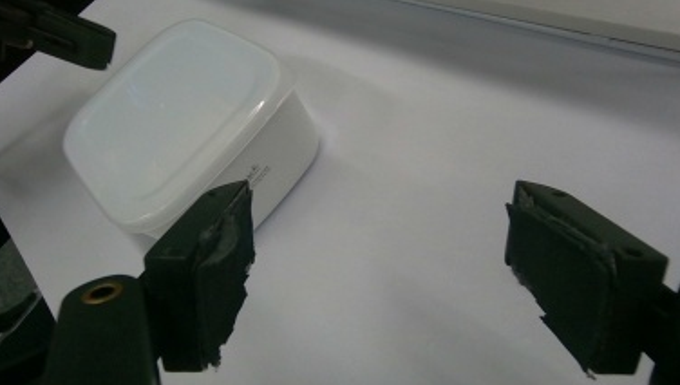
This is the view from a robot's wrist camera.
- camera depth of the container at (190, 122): 19.8 cm
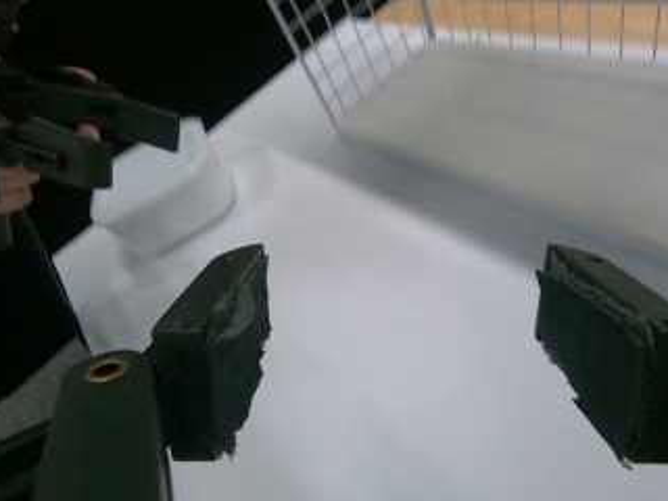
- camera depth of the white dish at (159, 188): 42.0 cm
